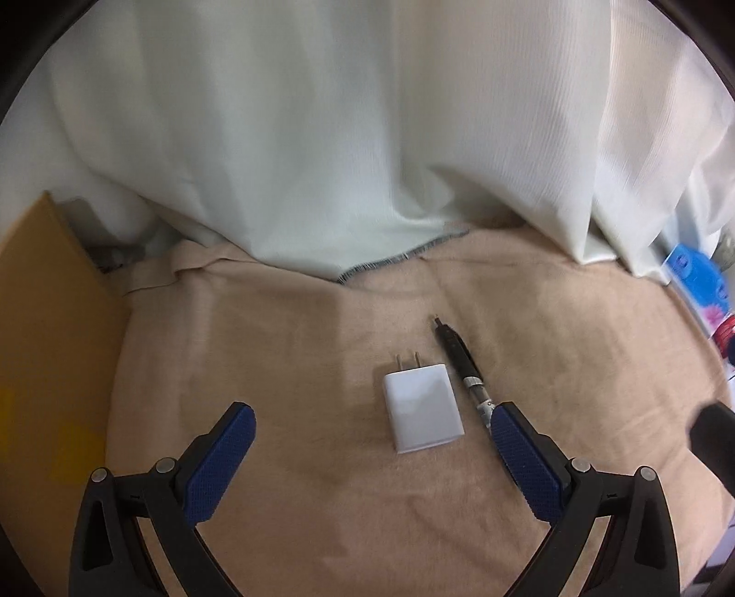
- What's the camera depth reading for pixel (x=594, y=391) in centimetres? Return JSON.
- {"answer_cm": 17.5}
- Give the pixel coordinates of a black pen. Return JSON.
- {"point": [460, 363]}
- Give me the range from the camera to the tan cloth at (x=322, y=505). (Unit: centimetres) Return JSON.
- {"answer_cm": 14.5}
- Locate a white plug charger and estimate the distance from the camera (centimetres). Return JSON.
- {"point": [423, 413], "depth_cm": 15.1}
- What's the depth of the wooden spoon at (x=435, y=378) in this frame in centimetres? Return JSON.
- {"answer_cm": null}
